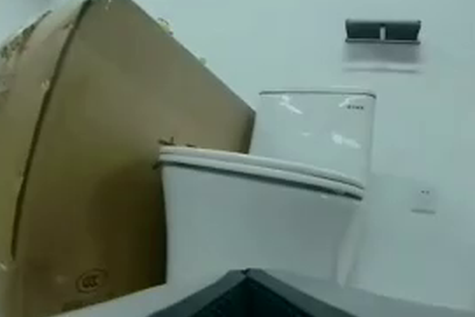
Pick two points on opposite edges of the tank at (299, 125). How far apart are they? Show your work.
Real span ≈ 34.7 cm
Edges: (256, 118), (372, 138)
Apparent span = sqrt((372 - 256)^2 + (138 - 118)^2) = 118 px
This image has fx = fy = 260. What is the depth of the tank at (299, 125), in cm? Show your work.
Depth = focal length * real span / apparent span = 260 * 34.7 / 118 = 76.5 cm
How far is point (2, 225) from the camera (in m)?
0.291
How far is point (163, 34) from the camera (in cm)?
48.6
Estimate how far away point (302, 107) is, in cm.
77.4
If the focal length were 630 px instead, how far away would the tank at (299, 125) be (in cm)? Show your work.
Depth = focal length * real span / apparent span = 630 * 34.7 / 118 = 185.3 cm
